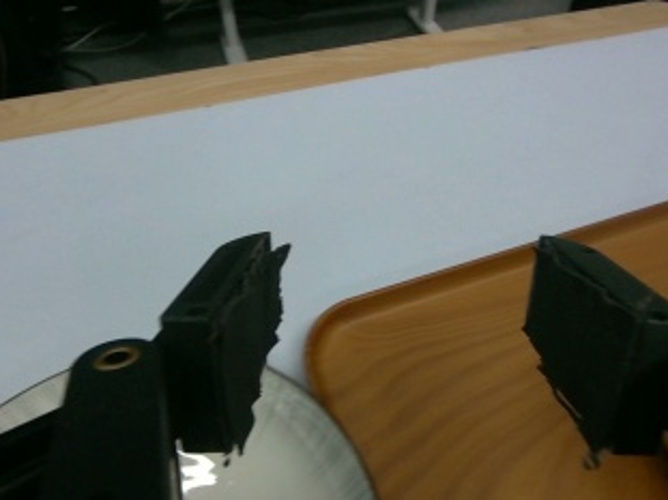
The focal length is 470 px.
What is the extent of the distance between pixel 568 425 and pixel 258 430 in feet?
0.470

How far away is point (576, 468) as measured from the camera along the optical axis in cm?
20.1

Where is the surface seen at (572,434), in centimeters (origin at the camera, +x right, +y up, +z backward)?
(11.2, -8.7, -21.0)

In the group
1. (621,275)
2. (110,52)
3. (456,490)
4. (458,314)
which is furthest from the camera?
(110,52)

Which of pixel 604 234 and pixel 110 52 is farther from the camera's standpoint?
pixel 110 52

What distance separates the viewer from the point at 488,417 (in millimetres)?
216

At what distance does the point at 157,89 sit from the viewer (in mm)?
440

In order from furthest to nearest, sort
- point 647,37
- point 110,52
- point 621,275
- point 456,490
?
point 110,52 > point 647,37 > point 456,490 > point 621,275

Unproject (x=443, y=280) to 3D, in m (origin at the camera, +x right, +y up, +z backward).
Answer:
(0.062, -0.017, -0.260)

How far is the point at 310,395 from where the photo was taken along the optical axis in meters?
0.197

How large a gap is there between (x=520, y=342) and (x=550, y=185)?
13.8 centimetres

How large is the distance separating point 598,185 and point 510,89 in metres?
0.132

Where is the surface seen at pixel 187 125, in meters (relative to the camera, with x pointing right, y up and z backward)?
(-0.112, 0.097, -0.369)

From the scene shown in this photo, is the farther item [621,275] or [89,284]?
[89,284]

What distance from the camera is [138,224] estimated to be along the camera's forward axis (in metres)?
0.302

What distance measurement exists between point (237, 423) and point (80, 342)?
206 millimetres

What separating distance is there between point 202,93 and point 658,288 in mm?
392

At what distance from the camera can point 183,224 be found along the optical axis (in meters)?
0.302

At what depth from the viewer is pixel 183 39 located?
170.0 centimetres

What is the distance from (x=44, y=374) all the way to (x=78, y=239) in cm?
9.0

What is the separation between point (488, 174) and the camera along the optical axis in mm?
332

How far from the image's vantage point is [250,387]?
84mm

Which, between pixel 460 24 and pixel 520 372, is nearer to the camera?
pixel 520 372
